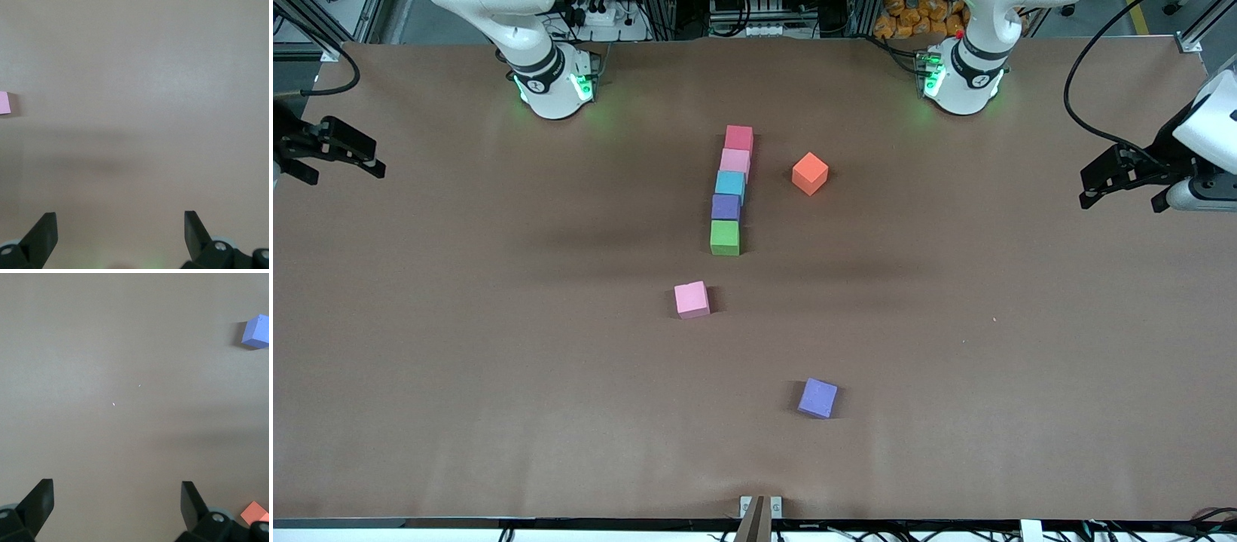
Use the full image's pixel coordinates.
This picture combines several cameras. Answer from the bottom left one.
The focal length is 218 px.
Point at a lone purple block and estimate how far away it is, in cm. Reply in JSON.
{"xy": [262, 331], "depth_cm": 53.5}
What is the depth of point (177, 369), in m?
0.60
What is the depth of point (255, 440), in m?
0.62
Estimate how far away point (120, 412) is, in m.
0.62
